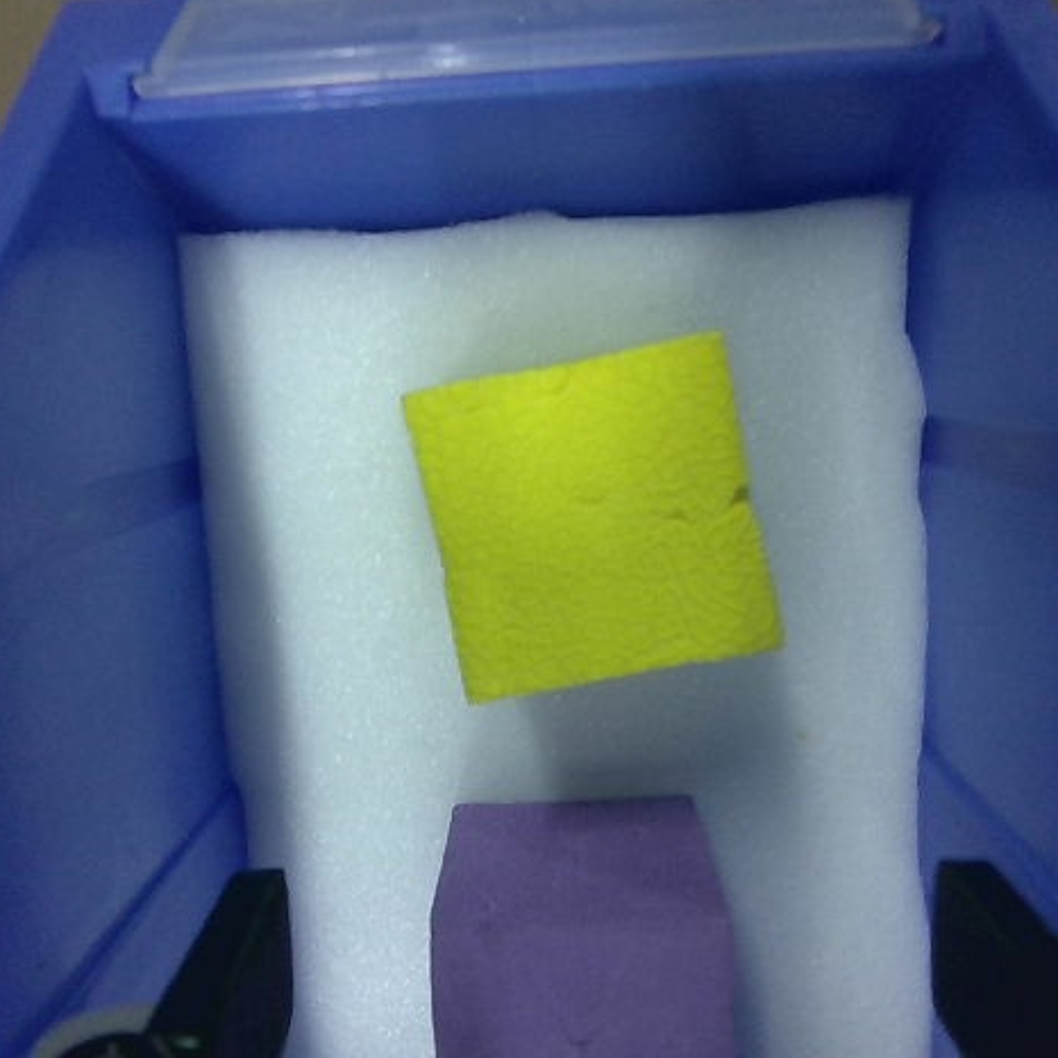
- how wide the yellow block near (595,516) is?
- Measured across, the yellow block near (595,516) comes to 56 mm.
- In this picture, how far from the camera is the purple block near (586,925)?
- The depth of the purple block near (586,925) is 202 mm.
